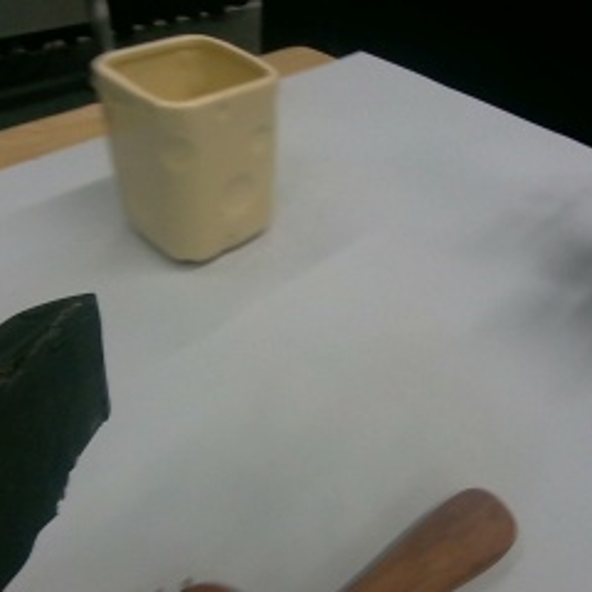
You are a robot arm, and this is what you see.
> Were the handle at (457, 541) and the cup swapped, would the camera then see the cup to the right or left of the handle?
Right
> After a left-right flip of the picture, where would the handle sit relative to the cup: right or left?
Left
